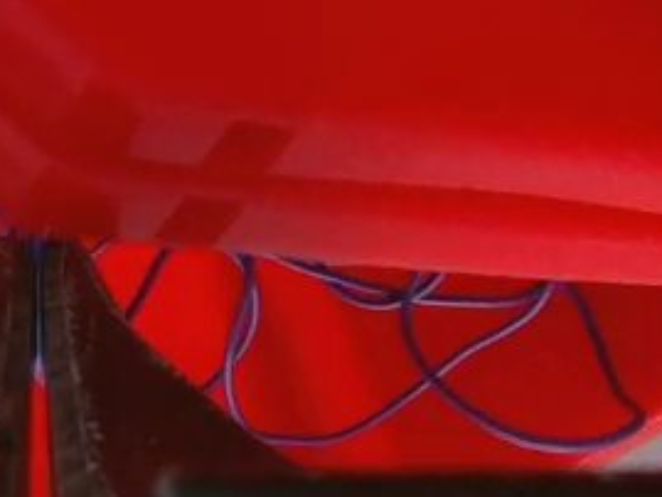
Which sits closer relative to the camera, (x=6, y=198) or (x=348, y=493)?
(x=348, y=493)

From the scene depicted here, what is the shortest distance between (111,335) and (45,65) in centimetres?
3.0

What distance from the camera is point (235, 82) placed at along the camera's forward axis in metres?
0.091

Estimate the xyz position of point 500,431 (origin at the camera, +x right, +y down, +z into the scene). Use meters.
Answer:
(0.029, 0.033, 0.215)

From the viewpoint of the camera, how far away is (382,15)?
110mm

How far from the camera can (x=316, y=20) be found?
0.338ft

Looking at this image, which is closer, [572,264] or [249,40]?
[249,40]

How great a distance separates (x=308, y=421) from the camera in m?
0.227

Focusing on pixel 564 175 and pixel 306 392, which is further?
pixel 306 392

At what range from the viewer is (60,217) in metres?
0.093

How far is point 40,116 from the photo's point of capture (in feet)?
0.281

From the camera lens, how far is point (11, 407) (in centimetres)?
8.4

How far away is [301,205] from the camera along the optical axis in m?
0.105

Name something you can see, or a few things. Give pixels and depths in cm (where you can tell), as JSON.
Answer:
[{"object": "thin blue-purple cable", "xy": [434, 385]}, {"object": "red bin", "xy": [481, 67], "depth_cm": 11.5}, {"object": "divider wall", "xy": [286, 178], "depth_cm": 10.1}]

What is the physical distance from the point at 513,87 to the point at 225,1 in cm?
3.5

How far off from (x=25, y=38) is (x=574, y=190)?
66 millimetres

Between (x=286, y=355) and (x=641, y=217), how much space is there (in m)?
0.110

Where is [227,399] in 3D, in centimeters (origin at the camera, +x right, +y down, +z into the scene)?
(-2.1, 3.0, 21.7)
